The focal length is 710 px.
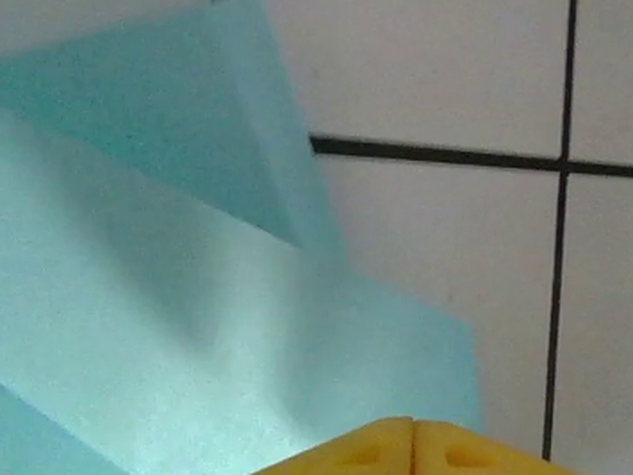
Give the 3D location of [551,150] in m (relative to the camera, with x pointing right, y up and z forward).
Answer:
(0.062, 0.023, 0.178)

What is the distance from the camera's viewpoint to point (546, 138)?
0.578ft

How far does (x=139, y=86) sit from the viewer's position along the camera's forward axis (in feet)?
0.390

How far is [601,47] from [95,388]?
0.153m

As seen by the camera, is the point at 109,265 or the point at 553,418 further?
the point at 553,418

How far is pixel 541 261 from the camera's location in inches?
7.08

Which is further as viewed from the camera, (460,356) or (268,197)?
(460,356)

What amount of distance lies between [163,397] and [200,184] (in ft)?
0.123

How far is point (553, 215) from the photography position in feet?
0.593

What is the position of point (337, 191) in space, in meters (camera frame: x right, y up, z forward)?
(0.005, 0.009, 0.143)

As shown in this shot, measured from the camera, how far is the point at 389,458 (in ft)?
0.260

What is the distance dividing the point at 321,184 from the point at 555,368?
9.1 cm

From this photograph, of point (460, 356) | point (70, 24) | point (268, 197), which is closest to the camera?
point (70, 24)

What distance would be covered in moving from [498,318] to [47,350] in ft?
0.339

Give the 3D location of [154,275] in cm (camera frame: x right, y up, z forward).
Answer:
(-2.7, -0.6, 12.5)

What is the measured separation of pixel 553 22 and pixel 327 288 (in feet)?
0.305

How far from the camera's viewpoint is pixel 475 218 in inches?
6.49

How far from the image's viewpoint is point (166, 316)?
127 mm

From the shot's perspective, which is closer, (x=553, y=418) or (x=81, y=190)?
(x=81, y=190)

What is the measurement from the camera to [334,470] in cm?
7.7

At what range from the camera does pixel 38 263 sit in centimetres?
11.4

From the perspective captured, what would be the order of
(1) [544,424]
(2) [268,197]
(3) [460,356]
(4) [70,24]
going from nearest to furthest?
(4) [70,24]
(2) [268,197]
(3) [460,356]
(1) [544,424]

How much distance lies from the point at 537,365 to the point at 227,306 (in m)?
0.092
